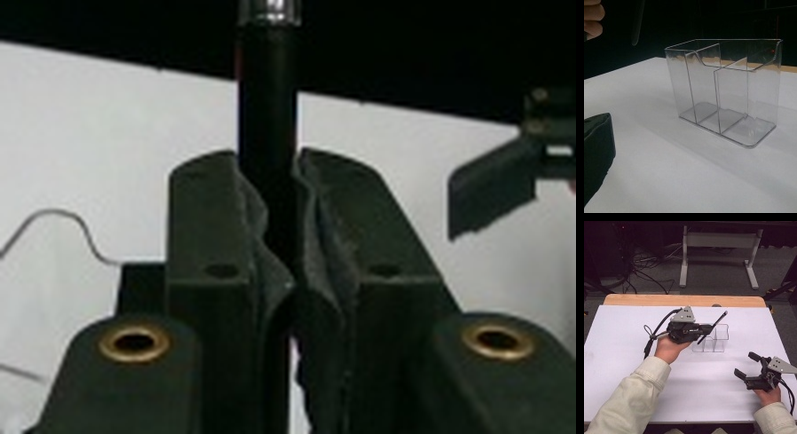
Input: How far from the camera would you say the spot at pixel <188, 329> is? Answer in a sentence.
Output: The depth at the spot at pixel <188, 329> is 77 mm.
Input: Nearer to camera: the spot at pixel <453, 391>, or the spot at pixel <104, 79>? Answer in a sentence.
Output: When the spot at pixel <453, 391> and the spot at pixel <104, 79> are compared by distance to the camera, the closer is the spot at pixel <453, 391>.
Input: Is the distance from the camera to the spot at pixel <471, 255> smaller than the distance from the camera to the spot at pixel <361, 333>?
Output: No
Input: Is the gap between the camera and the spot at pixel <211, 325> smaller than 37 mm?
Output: No
